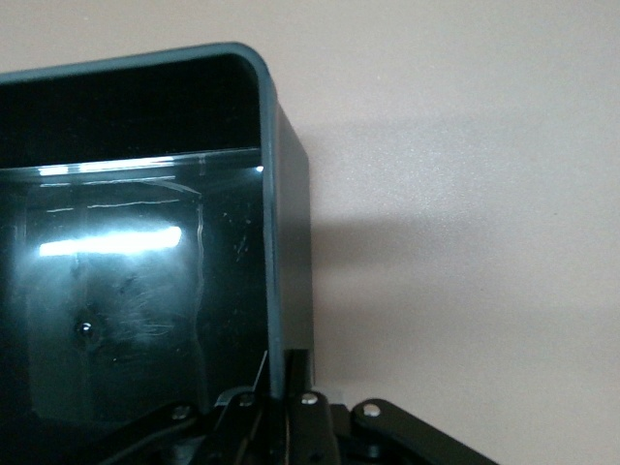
How far does the point at <460, 175> lie from the point of view of this shot?
A. 23.1 cm
B. 43.4 cm
Answer: A.
Where along the depth axis is the point at <75, 94>, counting from the camera?
A. 5.5 cm
B. 13.7 cm
C. 8.7 cm
D. 3.4 cm
Answer: B.
Compare the depth of the point at <518, 418> and the point at <310, 390>. Which is farther?
A. the point at <518, 418>
B. the point at <310, 390>
Answer: A.
Quick one: depth of the point at <379, 131>?
A. 23.5 cm
B. 14.7 cm
Answer: A.
distance from camera to the point at <283, 424>?
A. 22.3 cm
B. 11.9 cm
Answer: B.
What is the depth value of the point at <334, 263>?
A. 4.3 cm
B. 24.5 cm
C. 13.7 cm
D. 7.7 cm
Answer: B.
